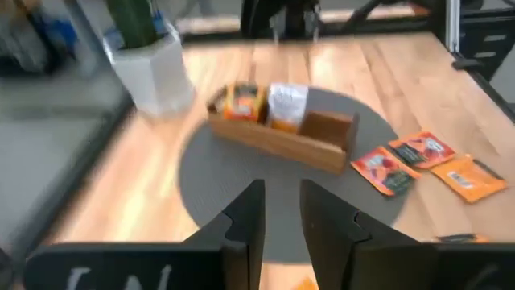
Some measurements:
Prompt: Along the gripper's pointing direction, how far is the fingertip plane from the large orange sachet at pixel 381,168?
[A] 46.5 cm
[B] 15.0 cm
[C] 8.5 cm
[D] 26.4 cm
Response: [D] 26.4 cm

Prompt: Sideways move to line up with the large orange sachet at pixel 381,168, please.
[A] 17.5 cm right
[B] 17.5 cm left
Response: [A] 17.5 cm right

